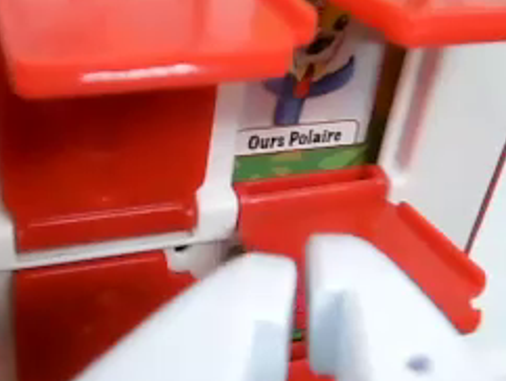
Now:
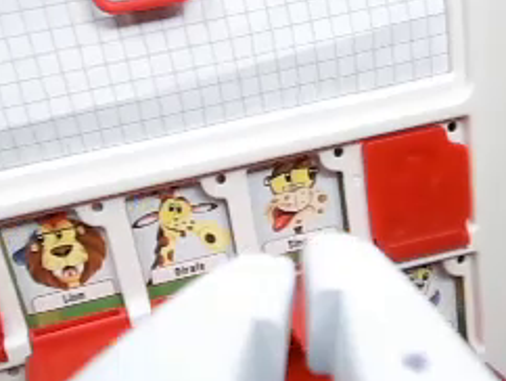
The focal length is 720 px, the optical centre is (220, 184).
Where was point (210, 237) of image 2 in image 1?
out of view
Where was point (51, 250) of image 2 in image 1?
out of view
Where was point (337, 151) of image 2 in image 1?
out of view
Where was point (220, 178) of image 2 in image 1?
out of view
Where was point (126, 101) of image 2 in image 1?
out of view
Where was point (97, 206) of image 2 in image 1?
out of view
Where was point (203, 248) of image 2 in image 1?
out of view
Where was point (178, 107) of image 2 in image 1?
out of view
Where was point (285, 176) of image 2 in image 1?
out of view
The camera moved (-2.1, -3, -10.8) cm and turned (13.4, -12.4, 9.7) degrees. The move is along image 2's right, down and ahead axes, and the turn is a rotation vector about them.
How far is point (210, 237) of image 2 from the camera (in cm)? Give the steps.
Match in image 1: out of view, so can't triangulate
Depth by eye ≈ 19.0 cm
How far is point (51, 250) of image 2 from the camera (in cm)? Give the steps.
Match in image 1: out of view, so can't triangulate
Depth by eye ≈ 18.2 cm
